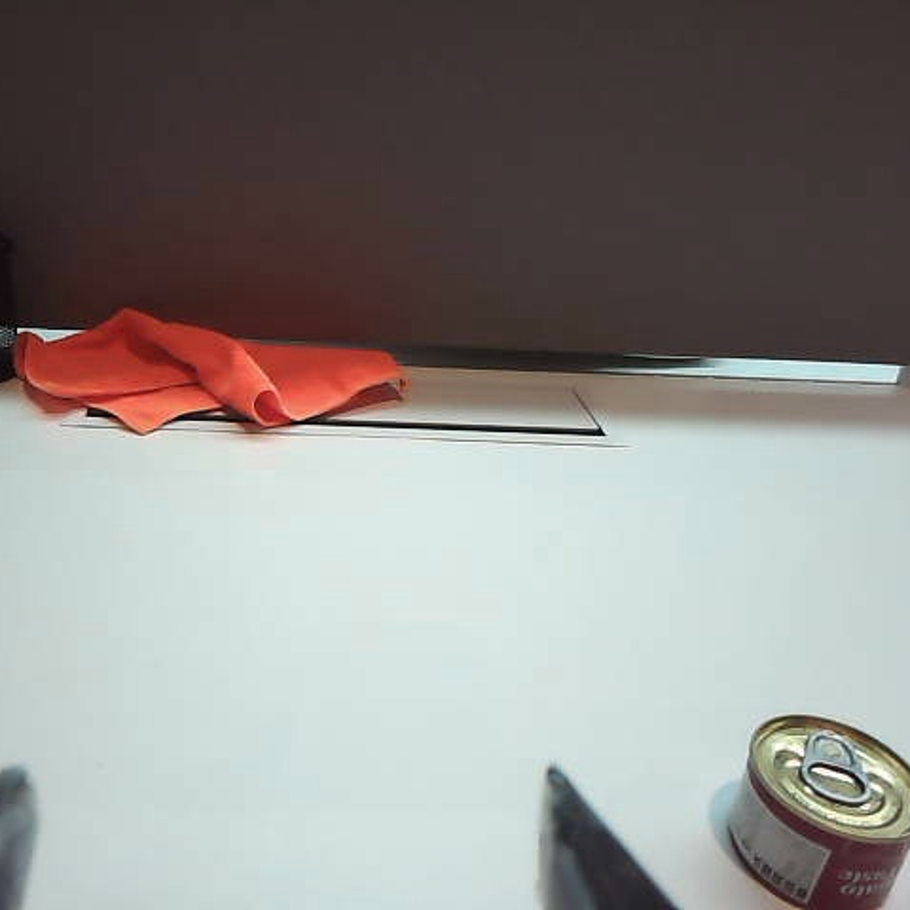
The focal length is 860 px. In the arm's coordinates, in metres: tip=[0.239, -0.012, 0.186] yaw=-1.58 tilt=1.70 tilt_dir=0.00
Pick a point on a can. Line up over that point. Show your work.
Can: at (829, 814)
Where the gripper would land: below the picture
Error right in the picture ≈ 0.157 m
Error up in the picture ≈ 0.137 m
Picture right, in the arm's axes = (cos(yaw), sin(yaw)) = (cos(-1.58), sin(-1.58)) = (-0.009, -1.000)
Picture up, in the arm's axes = (-sin(yaw), cos(yaw)) = (1.000, -0.009)
Move = error right * picture right + error up * picture up = 0.157 * (-0.009, -1.000) + 0.137 * (1.000, -0.009) = (0.136, -0.158) m
Goal = tip + move = (0.239, -0.012) + (0.136, -0.158) = (0.375, -0.170) m
Length of the move = sqrt(0.136^2 + (-0.158)^2) = 0.208 m
Lined up before the move (within 0.02 m)? 0.208 >= 0.02, so no
